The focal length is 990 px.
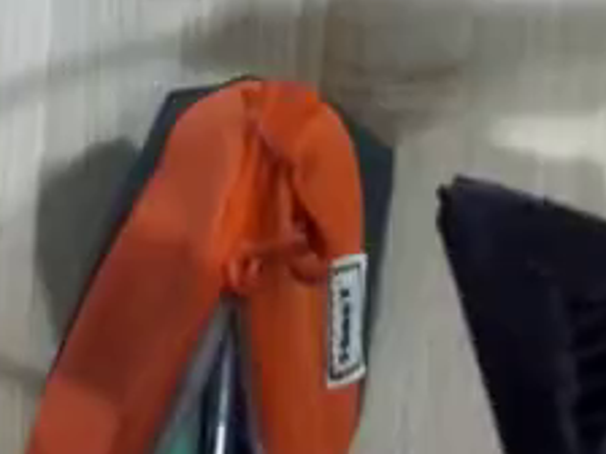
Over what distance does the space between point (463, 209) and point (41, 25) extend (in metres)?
0.182

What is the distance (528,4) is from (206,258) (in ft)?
0.475

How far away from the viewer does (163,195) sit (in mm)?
264

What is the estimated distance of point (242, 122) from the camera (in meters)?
0.256

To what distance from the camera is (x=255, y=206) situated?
243 mm

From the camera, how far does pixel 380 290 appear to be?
1.098 feet

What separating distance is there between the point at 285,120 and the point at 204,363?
0.069 metres

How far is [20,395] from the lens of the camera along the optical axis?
1.136 ft

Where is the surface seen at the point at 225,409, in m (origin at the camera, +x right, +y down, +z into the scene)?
(-0.019, 0.043, 0.237)

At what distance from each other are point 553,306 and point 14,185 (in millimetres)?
213

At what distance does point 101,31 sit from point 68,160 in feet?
0.149

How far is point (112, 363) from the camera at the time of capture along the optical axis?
25.0 centimetres

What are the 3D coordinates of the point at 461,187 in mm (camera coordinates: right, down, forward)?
(31, -8, 203)

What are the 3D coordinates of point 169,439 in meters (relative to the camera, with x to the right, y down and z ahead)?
(-0.032, 0.050, 0.239)

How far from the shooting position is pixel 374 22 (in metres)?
0.318

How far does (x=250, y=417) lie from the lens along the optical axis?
24.0 cm

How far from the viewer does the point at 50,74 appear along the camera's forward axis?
32.4 centimetres
